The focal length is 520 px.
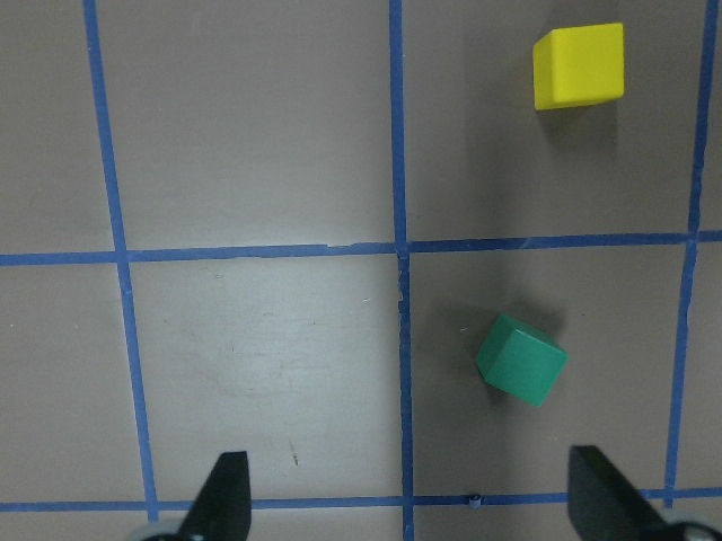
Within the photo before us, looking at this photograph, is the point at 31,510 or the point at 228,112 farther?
the point at 31,510

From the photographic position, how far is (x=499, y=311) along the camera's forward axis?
1.480 feet

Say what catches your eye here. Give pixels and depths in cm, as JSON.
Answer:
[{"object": "yellow block", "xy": [579, 64], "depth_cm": 36.5}]

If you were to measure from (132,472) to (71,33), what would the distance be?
1.259 feet

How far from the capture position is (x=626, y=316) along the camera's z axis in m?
0.450

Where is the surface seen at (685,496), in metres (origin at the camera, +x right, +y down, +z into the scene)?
(0.298, 0.208, 0.483)

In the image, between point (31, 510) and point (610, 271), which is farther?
point (31, 510)

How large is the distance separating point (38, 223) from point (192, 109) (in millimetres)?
165

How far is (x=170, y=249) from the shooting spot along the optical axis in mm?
444

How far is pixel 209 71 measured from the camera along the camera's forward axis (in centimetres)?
41.7

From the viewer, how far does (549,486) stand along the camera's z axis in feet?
1.584

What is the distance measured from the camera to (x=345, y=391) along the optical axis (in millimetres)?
467

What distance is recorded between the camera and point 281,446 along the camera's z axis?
0.479 m

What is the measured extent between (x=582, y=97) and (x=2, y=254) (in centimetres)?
48.3

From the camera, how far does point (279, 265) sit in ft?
1.463

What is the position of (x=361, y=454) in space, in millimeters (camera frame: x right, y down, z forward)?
(-2, 167, 479)

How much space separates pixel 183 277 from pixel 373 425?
0.699 feet

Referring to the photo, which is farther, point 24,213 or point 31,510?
point 31,510
